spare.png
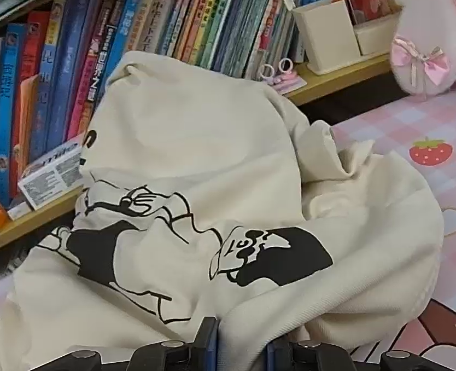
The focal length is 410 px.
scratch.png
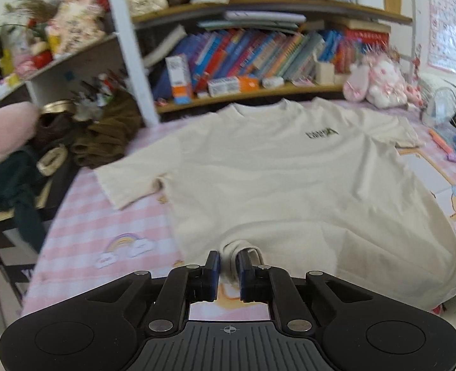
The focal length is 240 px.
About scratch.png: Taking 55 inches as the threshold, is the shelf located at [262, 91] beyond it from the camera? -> No.
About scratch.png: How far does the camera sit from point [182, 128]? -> Point [182, 128] appears at a camera distance of 23.9 inches.
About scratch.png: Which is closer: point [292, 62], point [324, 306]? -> Checking point [292, 62] against point [324, 306], the one with less depth is point [324, 306].
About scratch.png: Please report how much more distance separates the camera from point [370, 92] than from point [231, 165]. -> The distance from the camera to point [370, 92] exceeds that to point [231, 165] by 5.3 inches.
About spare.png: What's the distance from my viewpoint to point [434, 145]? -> From the lens, point [434, 145] is about 12.5 inches away.
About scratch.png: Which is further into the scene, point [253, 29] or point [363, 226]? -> Depth comparison of point [253, 29] and point [363, 226]: the farther is point [253, 29].
